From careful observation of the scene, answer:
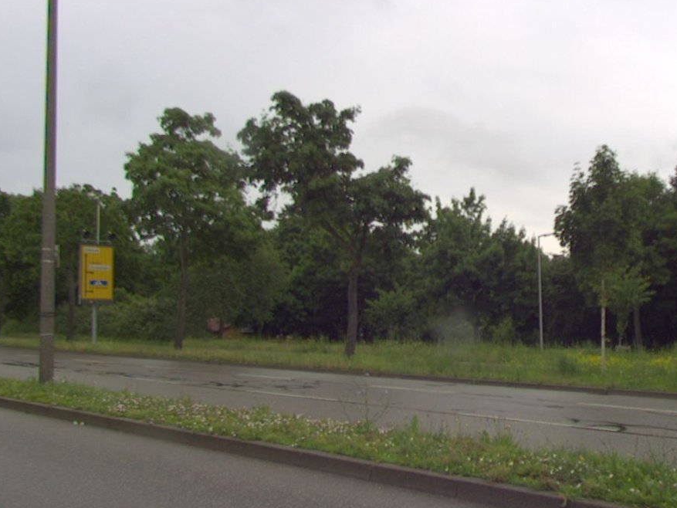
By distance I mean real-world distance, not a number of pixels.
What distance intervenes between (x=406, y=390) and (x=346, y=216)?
340 inches

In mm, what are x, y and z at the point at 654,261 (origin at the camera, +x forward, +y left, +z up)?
(36521, -15629, -295)

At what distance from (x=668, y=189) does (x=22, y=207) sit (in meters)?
36.0

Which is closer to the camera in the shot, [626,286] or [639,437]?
[639,437]

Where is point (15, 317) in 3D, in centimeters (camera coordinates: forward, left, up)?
(7199, 2807, -560)

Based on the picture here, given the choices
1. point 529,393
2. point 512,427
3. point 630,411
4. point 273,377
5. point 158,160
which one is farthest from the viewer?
point 158,160

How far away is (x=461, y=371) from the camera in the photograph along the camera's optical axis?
73.7 ft

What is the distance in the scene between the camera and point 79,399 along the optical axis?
485 inches

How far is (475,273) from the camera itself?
45.4m

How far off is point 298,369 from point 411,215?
21.5ft

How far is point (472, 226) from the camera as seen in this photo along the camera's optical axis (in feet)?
163

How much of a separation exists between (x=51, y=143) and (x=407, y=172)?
13642mm

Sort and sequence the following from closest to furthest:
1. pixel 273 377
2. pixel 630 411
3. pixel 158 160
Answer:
1. pixel 630 411
2. pixel 273 377
3. pixel 158 160

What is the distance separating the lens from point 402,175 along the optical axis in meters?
25.9

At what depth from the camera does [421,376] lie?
898 inches

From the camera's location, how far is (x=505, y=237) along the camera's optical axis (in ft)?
159

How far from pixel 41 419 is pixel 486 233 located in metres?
39.2

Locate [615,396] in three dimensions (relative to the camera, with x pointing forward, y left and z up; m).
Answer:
(17.41, -6.57, -3.26)

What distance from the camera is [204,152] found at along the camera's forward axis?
1426 inches

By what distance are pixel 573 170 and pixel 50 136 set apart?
40.5ft

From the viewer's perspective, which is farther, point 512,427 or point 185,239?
point 185,239

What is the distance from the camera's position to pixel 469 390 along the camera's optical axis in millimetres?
18453

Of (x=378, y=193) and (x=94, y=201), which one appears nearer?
(x=378, y=193)
